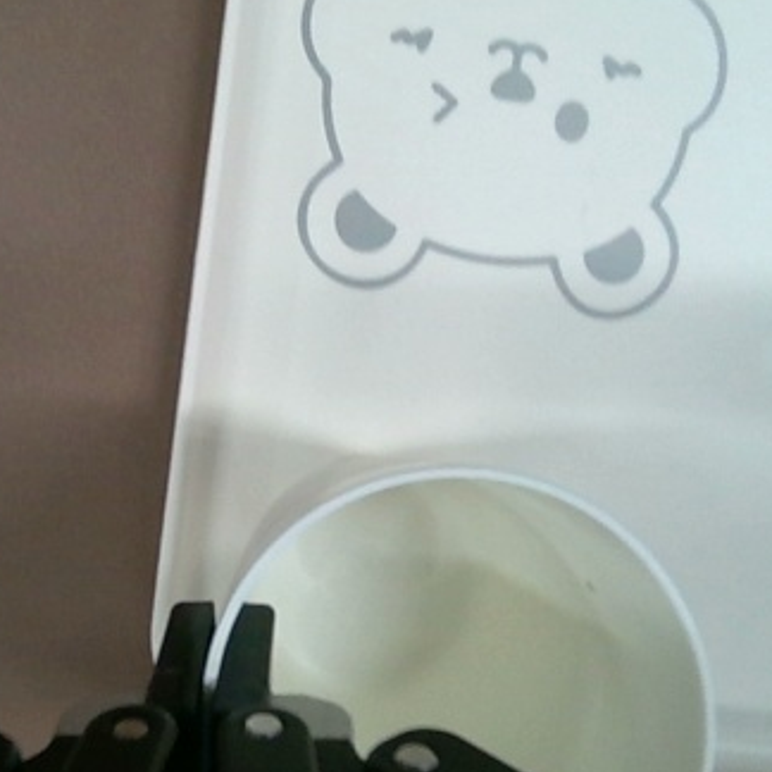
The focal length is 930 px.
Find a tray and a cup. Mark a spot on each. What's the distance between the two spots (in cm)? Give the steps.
Tray: pixel (620, 170), depth ≈ 22.4 cm
Cup: pixel (463, 599), depth ≈ 21.3 cm
Gap across the image ≈ 10.9 cm
Depth gap = 22.4 - 21.3 = 1.1 cm
Straight-line distance = sqrt(gap across the image^2 + depth gap^2) = sqrt(10.9^2 + 1.1^2) = 11.0 cm
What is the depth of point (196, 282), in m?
0.211
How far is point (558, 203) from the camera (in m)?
0.224
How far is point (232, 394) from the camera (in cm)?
22.2
